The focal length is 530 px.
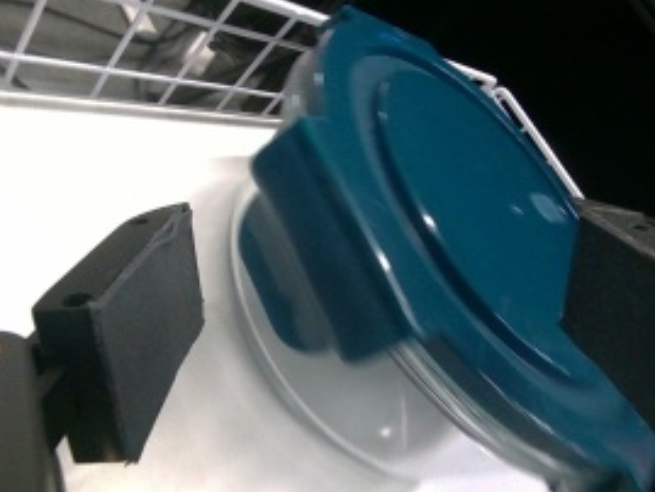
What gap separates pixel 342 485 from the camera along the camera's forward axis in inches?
15.42

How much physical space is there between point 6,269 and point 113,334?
11.28 inches

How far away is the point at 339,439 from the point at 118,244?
35.1 cm

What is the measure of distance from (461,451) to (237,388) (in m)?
0.251

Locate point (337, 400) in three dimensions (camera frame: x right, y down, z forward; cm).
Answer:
(0.8, 12.3, 41.8)

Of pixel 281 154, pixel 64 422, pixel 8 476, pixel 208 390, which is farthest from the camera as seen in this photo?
pixel 208 390

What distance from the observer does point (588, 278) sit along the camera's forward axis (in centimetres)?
10.3

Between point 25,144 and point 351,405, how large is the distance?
305mm

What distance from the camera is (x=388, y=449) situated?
0.434 metres

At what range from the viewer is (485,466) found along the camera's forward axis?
0.515 metres

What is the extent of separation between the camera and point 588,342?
10.4 centimetres

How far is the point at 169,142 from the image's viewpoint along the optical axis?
458mm

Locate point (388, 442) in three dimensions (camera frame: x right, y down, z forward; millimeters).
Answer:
(51, 164, 437)

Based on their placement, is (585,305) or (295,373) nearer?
(585,305)

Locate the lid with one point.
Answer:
(441, 205)

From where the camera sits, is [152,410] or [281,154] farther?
[281,154]

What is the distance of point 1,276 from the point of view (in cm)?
31.0

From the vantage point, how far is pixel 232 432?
35.2 centimetres
